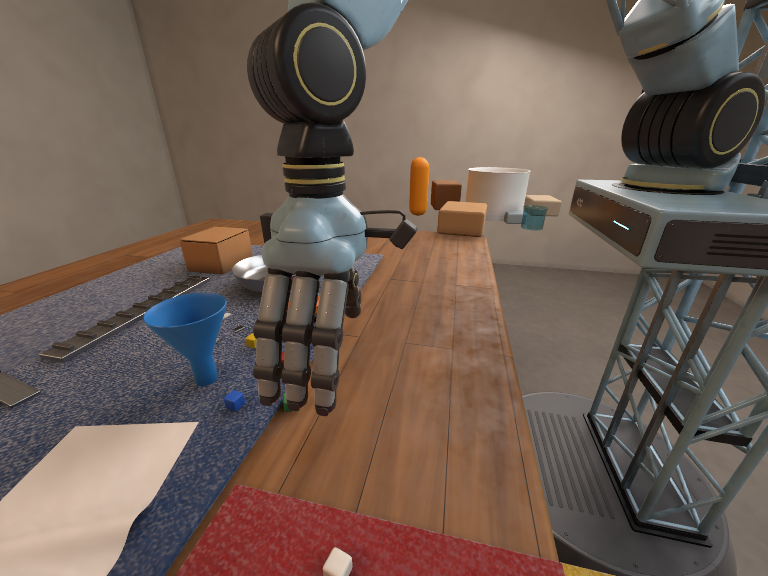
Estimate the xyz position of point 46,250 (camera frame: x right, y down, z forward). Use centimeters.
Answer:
(-257.0, -28.6, 246.8)

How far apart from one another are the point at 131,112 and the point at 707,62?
157.11 inches

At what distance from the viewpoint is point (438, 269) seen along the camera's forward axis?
3.187 feet

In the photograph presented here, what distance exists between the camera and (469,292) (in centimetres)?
82.7

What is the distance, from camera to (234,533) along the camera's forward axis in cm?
31.7

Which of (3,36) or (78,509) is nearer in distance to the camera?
(78,509)

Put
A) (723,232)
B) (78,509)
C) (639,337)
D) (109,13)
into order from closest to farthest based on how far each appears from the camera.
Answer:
1. (78,509)
2. (723,232)
3. (639,337)
4. (109,13)

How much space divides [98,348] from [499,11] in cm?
310.0

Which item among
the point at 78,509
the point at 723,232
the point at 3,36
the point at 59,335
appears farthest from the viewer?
the point at 3,36

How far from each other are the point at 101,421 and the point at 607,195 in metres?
0.853

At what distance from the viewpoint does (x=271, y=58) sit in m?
0.240

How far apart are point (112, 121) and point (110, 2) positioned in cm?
95.9

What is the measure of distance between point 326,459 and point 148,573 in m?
0.181

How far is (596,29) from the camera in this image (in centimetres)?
229.9

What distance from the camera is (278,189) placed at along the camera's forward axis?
331.9 cm

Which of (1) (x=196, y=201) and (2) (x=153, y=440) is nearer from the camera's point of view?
(2) (x=153, y=440)

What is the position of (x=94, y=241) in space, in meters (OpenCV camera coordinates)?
(-2.494, -0.401, 2.792)

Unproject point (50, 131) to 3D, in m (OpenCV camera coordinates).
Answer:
(-2.494, -1.170, 2.423)

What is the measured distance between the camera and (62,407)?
0.461 metres

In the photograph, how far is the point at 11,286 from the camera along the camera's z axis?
0.851m

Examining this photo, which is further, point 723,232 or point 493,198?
point 493,198

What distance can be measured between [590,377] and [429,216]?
1.943m

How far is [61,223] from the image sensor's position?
2.546 meters
